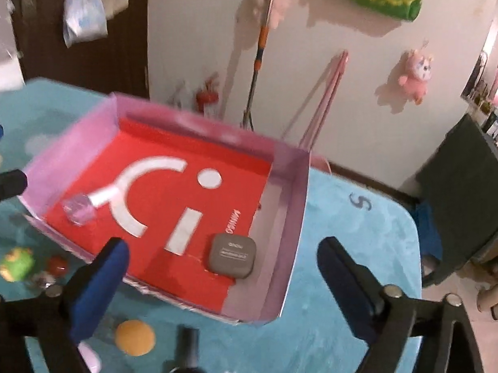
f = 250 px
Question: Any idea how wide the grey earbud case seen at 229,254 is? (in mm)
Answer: about 50 millimeters

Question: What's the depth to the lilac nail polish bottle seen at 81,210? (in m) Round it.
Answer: about 0.26 meters

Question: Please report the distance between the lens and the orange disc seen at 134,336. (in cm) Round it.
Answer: about 19 centimeters

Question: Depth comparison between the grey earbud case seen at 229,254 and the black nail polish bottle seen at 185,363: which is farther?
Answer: the grey earbud case

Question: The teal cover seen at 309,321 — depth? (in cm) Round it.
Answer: about 23 centimeters

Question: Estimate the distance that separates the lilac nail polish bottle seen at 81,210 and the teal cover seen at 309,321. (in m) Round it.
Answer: about 0.30 meters

